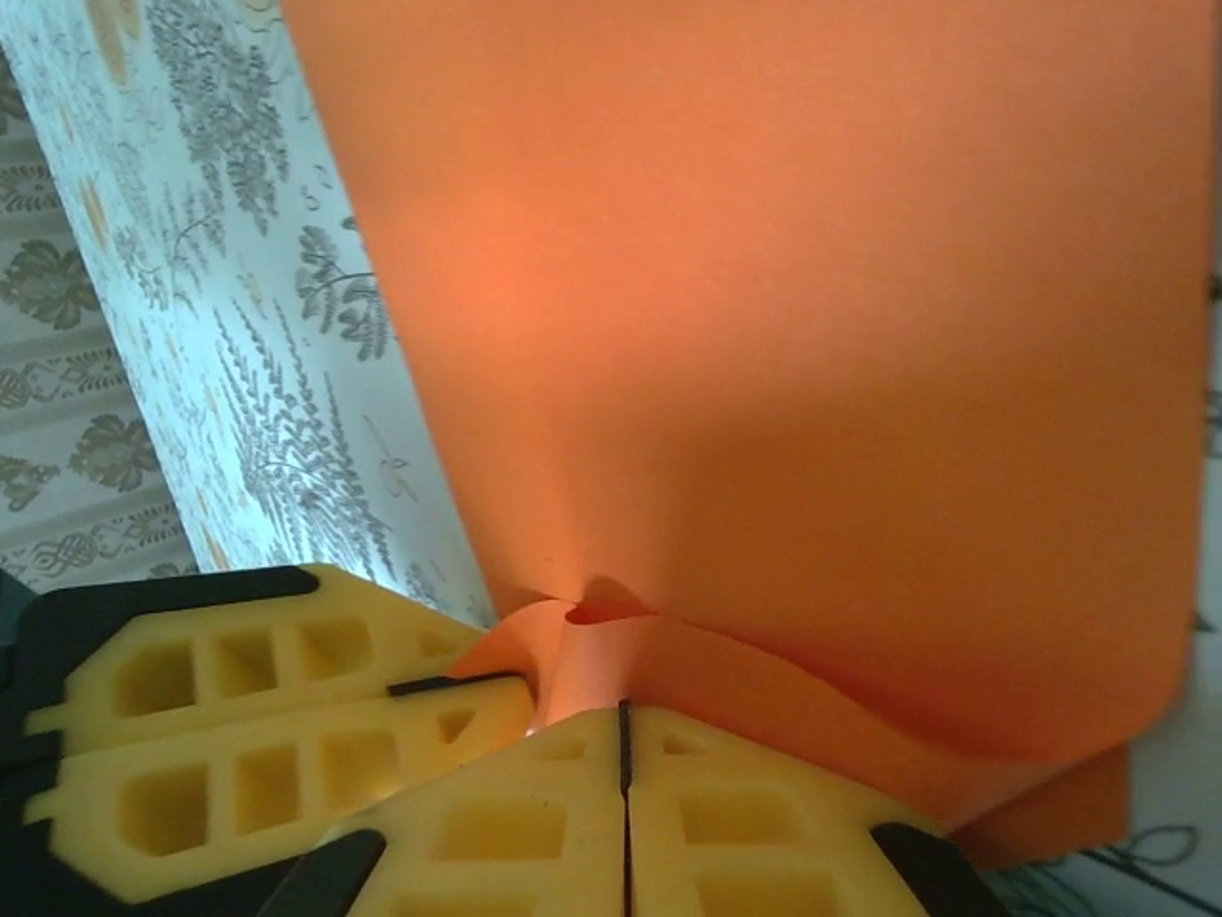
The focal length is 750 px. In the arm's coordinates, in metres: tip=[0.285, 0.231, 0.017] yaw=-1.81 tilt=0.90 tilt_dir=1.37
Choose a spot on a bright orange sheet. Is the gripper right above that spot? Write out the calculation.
Bright orange sheet: pixel (795, 304)
Where the gripper would land: (667, 715)
Error right in the picture ≈ 0.015 m
Error up in the picture ≈ 0.057 m
Picture right, in the arm's axes = (cos(yaw), sin(yaw)) = (cos(-1.81), sin(-1.81)) = (-0.237, -0.972)
Picture up, in the arm's axes = (-sin(yaw), cos(yaw)) = (0.972, -0.237)
Move = error right · picture right + error up · picture up = 0.015 · (-0.237, -0.972) + 0.057 · (0.972, -0.237) = (0.052, -0.028) m
New position = tip + move = (0.285, 0.231) + (0.052, -0.028) = (0.337, 0.203) m
Length of the move = √(0.052² + (-0.028)²) = 0.059 m
Lined up (within 0.02 m)? 0.059 ≥ 0.02, so no
